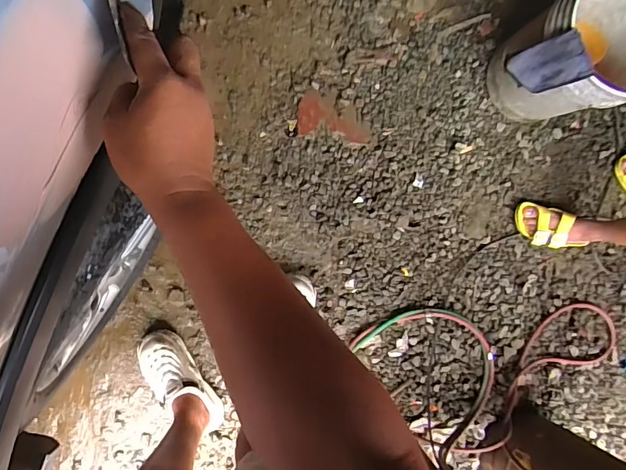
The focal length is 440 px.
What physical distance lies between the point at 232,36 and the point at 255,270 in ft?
3.391

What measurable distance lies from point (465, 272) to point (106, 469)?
3.691ft

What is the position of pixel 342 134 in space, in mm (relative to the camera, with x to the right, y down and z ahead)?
(75, -272, 1235)

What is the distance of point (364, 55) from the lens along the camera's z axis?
1.251 meters

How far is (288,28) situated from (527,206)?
0.827 meters

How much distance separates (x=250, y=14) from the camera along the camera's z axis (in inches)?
46.94

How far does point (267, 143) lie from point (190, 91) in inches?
33.57

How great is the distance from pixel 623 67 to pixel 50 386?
151.6 centimetres

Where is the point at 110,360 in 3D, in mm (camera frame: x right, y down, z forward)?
(-535, 332, 1080)

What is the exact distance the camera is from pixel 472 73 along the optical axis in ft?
4.308

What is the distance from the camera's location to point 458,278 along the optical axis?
1.287 meters

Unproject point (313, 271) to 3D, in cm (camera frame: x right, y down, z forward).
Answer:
(-0.5, 10.3, 120.4)

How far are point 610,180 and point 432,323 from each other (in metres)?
0.688

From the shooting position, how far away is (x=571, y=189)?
1360 mm

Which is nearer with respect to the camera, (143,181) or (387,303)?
(143,181)

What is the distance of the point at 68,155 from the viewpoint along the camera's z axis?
0.339 meters

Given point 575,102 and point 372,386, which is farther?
point 575,102

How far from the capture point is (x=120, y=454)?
3.539 ft

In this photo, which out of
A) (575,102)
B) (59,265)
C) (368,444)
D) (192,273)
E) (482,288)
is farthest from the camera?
(482,288)

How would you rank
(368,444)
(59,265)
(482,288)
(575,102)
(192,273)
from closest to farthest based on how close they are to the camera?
(368,444)
(192,273)
(59,265)
(575,102)
(482,288)

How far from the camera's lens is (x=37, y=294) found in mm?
376

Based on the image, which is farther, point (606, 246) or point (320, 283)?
point (606, 246)

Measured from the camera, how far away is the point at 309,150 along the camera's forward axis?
1203 mm
